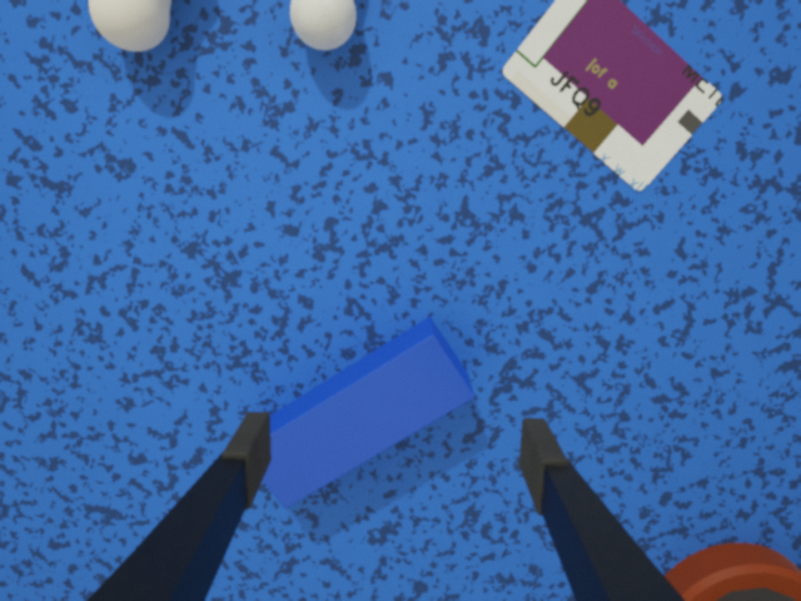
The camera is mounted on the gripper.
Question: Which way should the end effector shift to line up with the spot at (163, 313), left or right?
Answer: Left, that's it.

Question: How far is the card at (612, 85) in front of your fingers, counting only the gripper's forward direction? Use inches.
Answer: That'd be 5.3 in.

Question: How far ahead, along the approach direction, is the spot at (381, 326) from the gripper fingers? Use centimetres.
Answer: 13.8 cm forward.

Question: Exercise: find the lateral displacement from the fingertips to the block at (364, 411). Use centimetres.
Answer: I'd say 1.5 cm to the left.

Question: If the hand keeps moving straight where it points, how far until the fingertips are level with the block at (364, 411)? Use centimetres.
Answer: Approximately 10.7 cm.

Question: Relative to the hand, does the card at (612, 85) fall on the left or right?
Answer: Looks like right.

